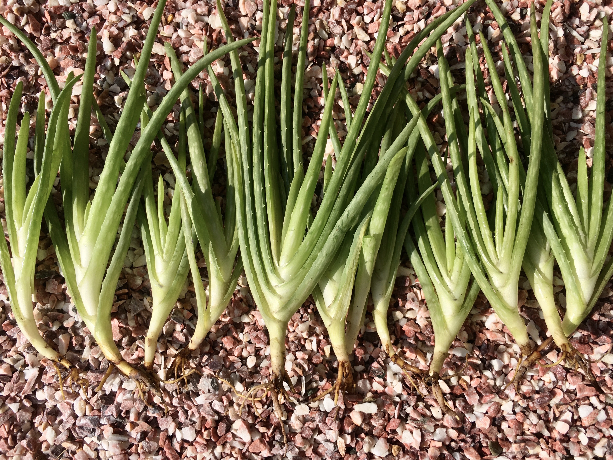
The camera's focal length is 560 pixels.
The aloe vera plant at [470, 209] lies at roughly 530 mm from the camera.
The aloe vera plant at [470, 209] and the thin fibrous root at [277, 402] sit about 258 mm from each other.
Looking through the camera, the spot at [461, 220] is about 538 mm away.
Measured point to point, the spot at [553, 383] and the spot at [461, 220] are 193 mm apart.
distance from the spot at [570, 144] to the spot at [90, 245] is roughly 503 mm
Looking through the camera, the spot at [570, 144] is about 600 mm away.
The thin fibrous root at [277, 402] has a depth from the camera of 535 mm.
